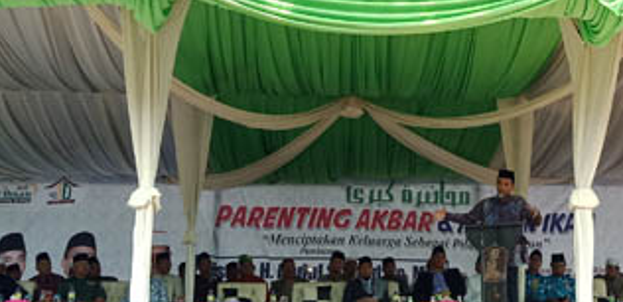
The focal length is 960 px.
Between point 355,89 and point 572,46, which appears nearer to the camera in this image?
point 572,46

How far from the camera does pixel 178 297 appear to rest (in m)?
10.1

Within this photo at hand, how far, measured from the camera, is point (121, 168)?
11.8m

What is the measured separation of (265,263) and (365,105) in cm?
276

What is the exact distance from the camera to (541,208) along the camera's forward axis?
11.7 m

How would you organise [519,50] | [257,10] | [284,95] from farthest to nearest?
[284,95]
[519,50]
[257,10]

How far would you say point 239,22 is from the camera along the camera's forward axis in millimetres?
8679

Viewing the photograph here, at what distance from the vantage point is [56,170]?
11.8 m

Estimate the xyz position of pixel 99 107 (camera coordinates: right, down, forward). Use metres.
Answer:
(-2.25, -0.46, 10.58)

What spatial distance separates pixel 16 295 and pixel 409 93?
4.34m

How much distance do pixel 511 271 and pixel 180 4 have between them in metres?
3.26

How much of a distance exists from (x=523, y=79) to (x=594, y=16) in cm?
290

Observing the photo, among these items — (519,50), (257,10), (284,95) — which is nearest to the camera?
(257,10)

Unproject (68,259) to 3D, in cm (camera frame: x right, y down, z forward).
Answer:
(-292, 131, 1202)

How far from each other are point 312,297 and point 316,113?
1857mm

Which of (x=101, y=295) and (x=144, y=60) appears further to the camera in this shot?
(x=101, y=295)

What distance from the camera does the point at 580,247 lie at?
6837 millimetres

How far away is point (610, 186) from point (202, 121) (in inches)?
203

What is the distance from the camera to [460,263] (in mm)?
11601

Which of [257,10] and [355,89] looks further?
[355,89]

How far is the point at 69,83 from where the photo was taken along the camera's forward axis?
33.0ft

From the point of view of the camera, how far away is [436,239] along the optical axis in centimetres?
1158

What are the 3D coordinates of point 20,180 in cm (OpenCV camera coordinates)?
(-351, 36, 1212)
